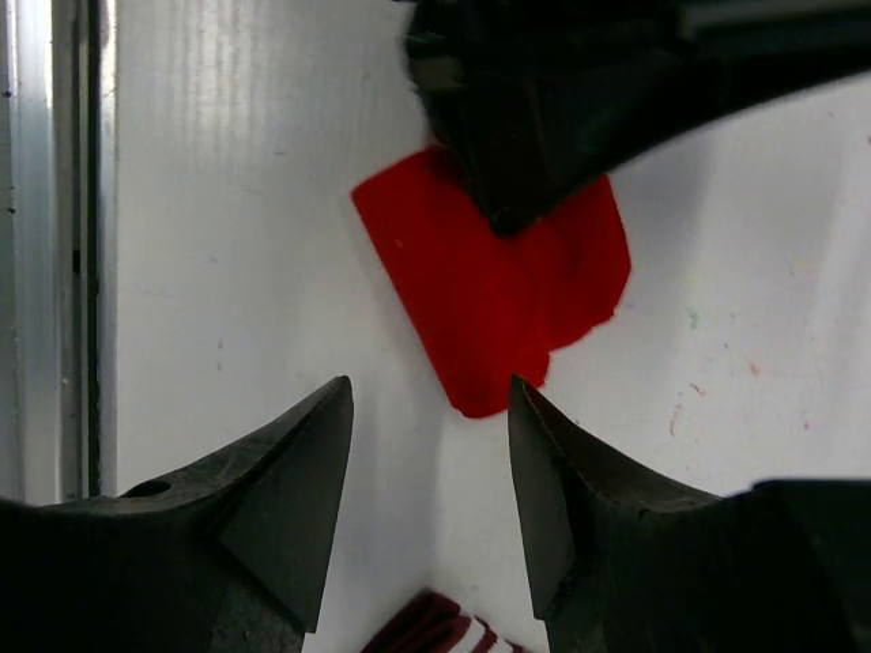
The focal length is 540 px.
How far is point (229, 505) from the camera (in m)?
0.069
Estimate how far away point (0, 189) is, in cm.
16.4
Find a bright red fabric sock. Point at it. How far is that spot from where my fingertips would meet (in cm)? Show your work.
Where the fingertips would meet: pixel (427, 390), depth: about 14.9 cm
Bright red fabric sock: pixel (491, 302), depth: about 17.3 cm
Forward = object depth - fingertip depth = 17.3 - 14.9 = 2.4 cm
Right of the fingertips: about 2.0 cm
Down from the fingertips: about -2.5 cm
Distance = sqrt(forward^2 + right^2 + down^2) = sqrt(2.4^2 + 2.0^2 + (-2.5)^2) = 4.0 cm
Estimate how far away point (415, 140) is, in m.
0.185
